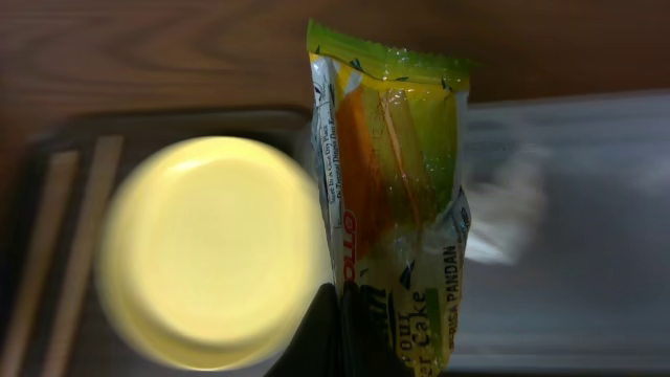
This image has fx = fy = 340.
For the fingertips to be even with the yellow plate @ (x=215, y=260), the arm must advance 0.16 metres.
The left/right gap between the gripper fingers and the yellow plate measures 0.10 metres left.
